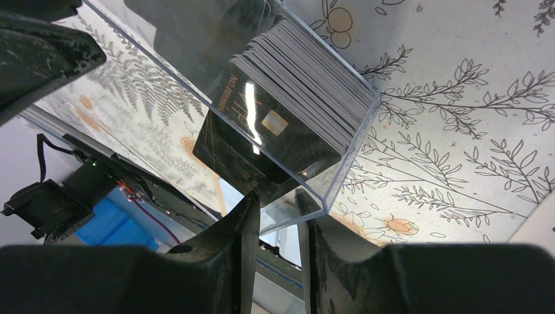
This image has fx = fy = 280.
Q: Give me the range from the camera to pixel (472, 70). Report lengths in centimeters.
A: 9.9 centimeters
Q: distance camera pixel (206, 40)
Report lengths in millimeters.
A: 111 millimeters
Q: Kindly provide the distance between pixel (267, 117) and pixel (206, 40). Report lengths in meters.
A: 0.040 meters
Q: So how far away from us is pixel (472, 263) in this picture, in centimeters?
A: 3.2 centimeters
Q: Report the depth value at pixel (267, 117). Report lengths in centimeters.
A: 10.6 centimeters
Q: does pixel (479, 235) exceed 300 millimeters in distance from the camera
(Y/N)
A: N
